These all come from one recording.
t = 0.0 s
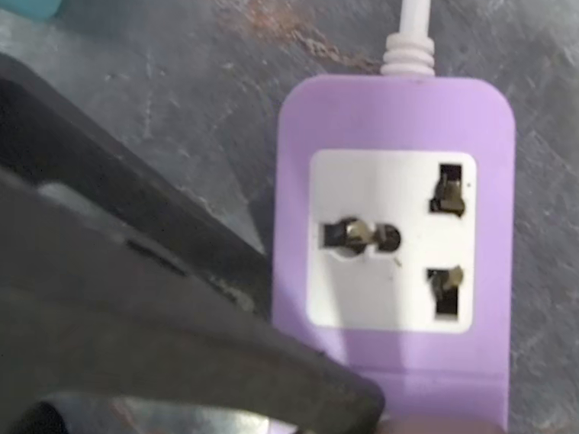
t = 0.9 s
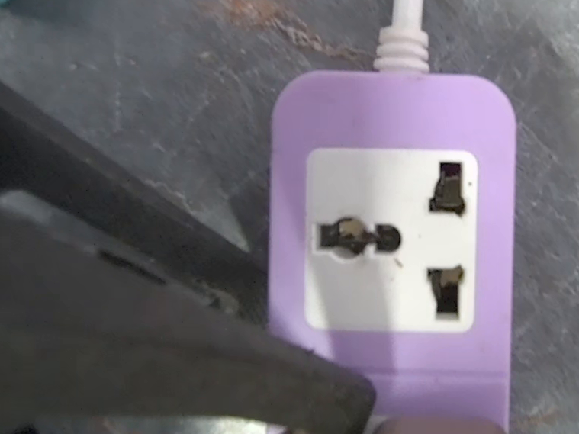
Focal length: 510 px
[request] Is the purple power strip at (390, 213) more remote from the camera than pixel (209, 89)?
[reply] No
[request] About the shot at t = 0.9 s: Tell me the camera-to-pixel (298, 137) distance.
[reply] 106 mm
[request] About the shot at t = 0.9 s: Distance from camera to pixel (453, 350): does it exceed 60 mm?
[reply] Yes
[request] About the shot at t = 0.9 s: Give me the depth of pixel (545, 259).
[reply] 122 mm
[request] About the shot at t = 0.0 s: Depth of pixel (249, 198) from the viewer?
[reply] 146 mm
